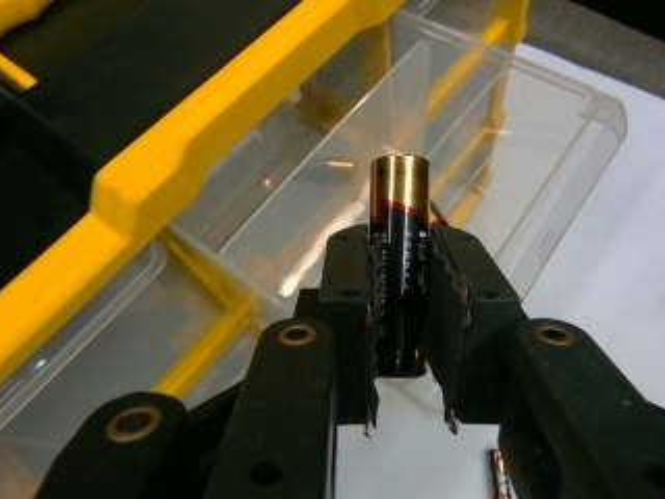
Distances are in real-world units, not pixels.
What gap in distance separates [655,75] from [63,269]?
5.322ft

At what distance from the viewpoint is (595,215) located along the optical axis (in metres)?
0.438

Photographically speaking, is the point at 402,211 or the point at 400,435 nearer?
the point at 402,211

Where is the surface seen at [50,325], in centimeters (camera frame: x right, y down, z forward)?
(-7.4, 2.0, 12.3)

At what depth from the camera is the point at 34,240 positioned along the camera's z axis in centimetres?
13.2

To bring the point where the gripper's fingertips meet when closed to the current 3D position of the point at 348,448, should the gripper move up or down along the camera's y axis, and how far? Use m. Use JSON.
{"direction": "down", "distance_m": 0.158}

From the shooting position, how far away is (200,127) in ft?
0.434

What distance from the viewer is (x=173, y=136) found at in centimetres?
13.1

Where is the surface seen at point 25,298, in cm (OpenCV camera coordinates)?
(-8.0, 1.3, 12.2)

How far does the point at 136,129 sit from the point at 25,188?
0.127 ft

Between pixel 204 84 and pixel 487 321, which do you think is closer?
pixel 487 321

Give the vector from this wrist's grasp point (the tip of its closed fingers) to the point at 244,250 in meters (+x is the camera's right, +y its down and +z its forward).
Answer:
(-0.045, -0.007, 0.038)

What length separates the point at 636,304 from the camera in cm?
39.2

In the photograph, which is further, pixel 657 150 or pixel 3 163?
pixel 657 150

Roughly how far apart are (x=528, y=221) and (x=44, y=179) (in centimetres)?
14.5

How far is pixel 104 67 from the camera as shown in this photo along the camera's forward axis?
15.0 centimetres

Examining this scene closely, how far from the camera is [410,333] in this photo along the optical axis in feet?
0.292

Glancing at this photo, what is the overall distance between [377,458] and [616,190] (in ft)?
1.162

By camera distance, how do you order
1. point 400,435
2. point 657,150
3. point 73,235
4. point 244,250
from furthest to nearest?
point 657,150, point 400,435, point 244,250, point 73,235

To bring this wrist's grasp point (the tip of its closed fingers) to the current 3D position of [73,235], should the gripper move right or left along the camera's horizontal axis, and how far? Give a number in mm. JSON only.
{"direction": "left", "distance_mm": 87}

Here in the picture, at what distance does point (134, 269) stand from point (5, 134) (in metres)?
0.063

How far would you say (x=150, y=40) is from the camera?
15.4 cm

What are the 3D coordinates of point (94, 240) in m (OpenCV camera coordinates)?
(-0.065, -0.003, 0.128)

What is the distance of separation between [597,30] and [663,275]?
132.8 cm

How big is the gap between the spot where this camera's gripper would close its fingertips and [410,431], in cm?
30.2

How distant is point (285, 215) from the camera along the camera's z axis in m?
0.159

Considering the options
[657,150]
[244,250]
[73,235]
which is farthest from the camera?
[657,150]
